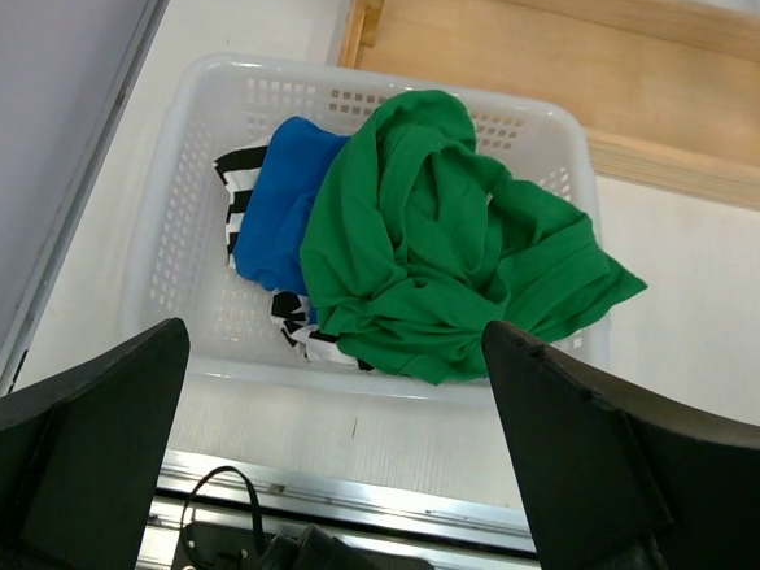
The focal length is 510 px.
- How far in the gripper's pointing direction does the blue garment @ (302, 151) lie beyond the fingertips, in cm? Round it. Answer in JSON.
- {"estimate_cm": 27}
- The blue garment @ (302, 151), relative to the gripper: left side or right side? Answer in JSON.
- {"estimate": "left"}
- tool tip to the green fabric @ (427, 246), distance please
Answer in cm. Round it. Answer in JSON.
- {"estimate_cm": 24}
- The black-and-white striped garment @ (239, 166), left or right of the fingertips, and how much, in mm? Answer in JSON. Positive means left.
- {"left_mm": 94}
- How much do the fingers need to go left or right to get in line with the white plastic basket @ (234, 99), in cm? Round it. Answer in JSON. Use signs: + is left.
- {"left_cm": 10}
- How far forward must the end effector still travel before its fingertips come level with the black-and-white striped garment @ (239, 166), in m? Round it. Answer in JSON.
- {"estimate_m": 0.27}
